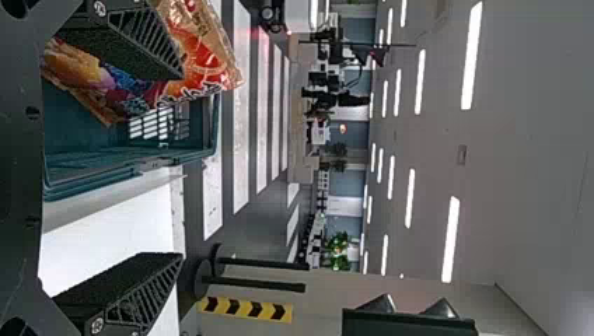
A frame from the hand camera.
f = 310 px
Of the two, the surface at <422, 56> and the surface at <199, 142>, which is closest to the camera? The surface at <199, 142>.
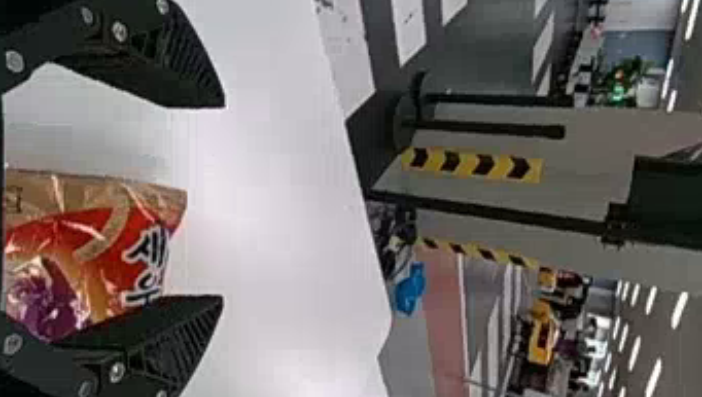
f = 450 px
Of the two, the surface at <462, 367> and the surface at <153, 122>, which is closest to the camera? The surface at <153, 122>.
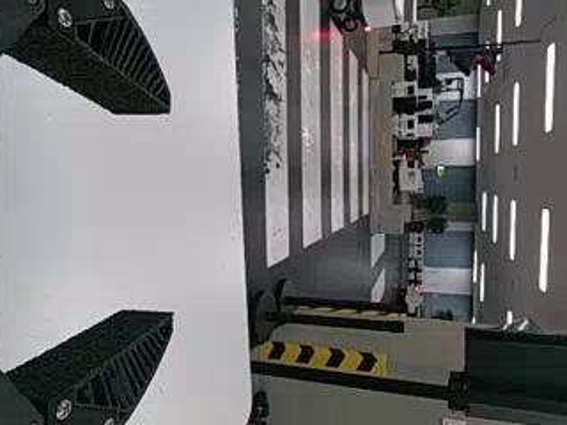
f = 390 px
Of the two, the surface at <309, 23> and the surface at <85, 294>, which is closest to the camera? The surface at <85, 294>.
